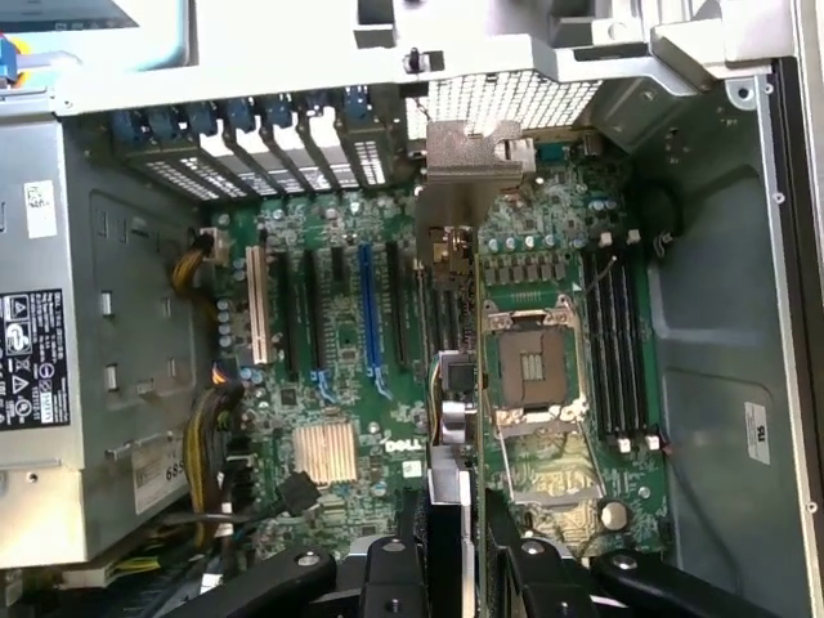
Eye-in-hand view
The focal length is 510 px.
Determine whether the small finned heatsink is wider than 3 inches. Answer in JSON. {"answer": false}
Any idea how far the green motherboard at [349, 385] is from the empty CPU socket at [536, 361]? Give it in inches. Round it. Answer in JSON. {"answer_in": 5}
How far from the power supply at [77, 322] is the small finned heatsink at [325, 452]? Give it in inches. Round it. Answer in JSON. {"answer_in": 8}
